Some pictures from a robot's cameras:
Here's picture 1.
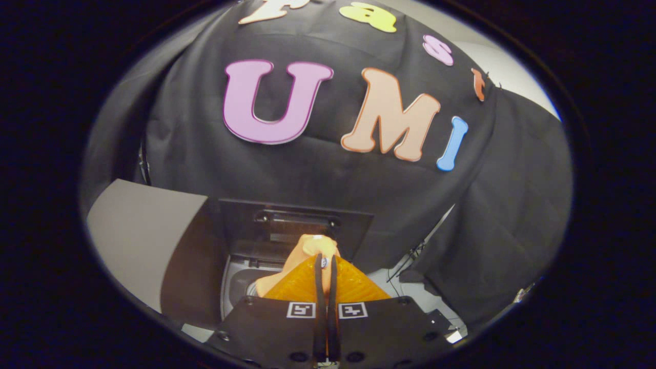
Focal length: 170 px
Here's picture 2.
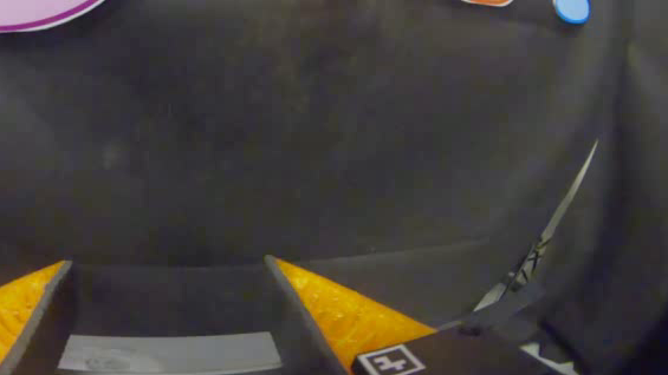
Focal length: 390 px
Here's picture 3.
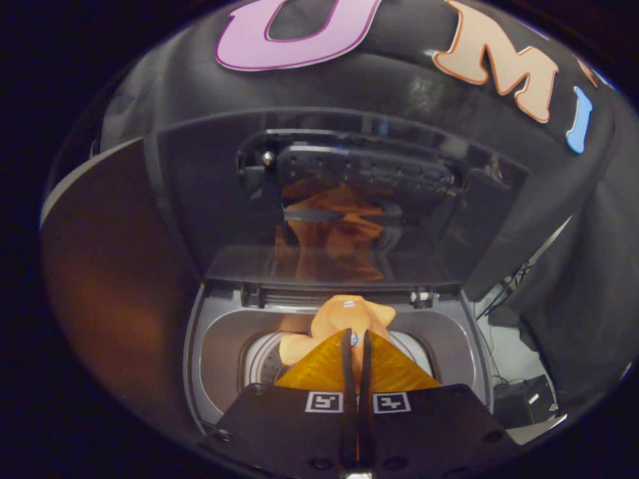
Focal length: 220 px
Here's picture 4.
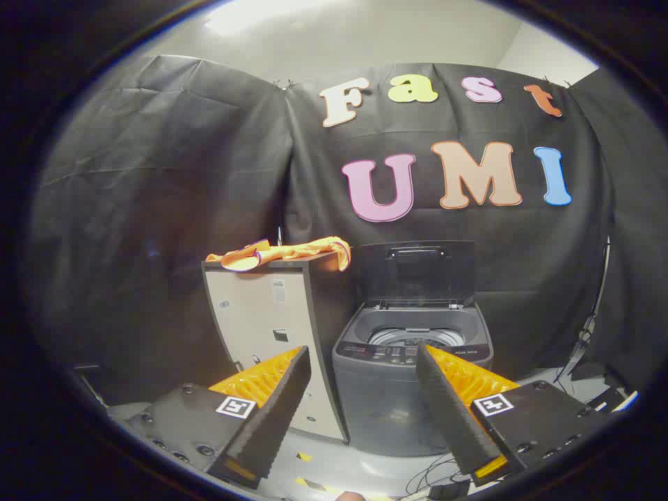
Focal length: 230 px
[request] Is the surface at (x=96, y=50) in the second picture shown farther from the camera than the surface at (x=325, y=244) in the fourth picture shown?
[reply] no
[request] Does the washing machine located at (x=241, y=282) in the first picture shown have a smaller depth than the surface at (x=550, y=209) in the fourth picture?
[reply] yes
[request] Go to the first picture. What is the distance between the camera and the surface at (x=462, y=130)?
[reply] 53.1 centimeters
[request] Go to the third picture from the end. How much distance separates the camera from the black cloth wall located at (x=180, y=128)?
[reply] 33.5 centimeters
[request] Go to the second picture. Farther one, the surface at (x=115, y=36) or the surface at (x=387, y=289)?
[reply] the surface at (x=387, y=289)
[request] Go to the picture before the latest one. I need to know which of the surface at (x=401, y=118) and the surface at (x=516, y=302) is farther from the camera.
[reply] the surface at (x=516, y=302)
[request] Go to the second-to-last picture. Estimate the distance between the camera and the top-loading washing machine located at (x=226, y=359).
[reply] 23.3 centimeters
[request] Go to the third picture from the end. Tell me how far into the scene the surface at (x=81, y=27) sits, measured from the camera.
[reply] 24.3 centimeters
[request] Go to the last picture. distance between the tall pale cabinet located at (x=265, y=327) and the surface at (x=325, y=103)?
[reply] 110.5 centimeters
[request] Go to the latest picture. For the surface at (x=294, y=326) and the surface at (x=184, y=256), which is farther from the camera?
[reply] the surface at (x=184, y=256)
